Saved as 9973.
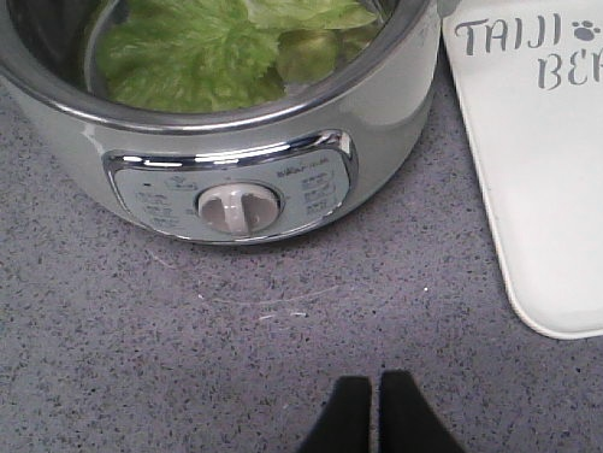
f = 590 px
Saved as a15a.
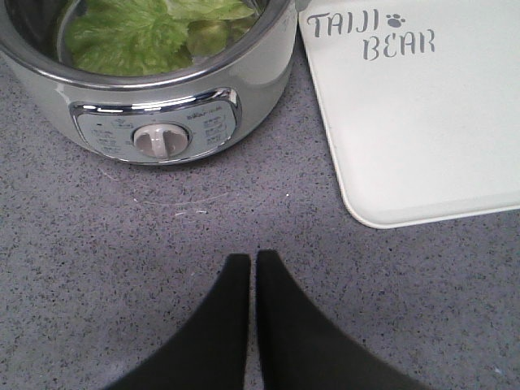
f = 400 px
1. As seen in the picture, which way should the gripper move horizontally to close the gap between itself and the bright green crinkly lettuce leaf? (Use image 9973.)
Left.
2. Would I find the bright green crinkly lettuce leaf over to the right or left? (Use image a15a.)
Left.
